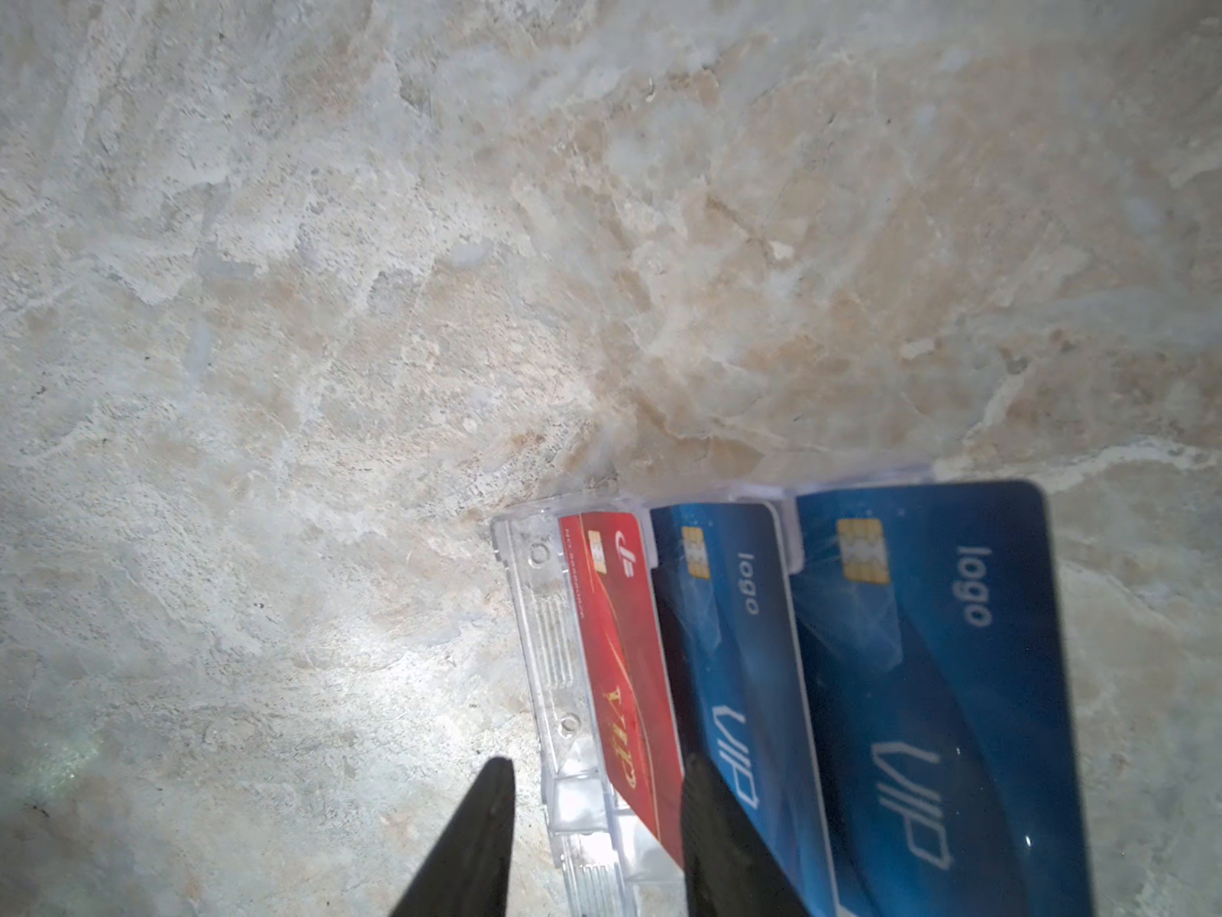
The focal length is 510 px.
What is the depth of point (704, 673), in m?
0.123
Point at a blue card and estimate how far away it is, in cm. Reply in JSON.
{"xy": [723, 594], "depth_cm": 11.0}
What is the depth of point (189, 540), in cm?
21.2
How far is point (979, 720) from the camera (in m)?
0.081
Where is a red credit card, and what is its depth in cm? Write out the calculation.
Pixel: (601, 539)
Edges: (597, 512), (660, 843)
Size in pixels = sqrt((660 - 597)^2 + (843 - 512)^2) = 337 px
True size: about 8.7 cm
Depth = focal length * true size / size in pixels = 510 * 8.7 / 337 = 13.2 cm
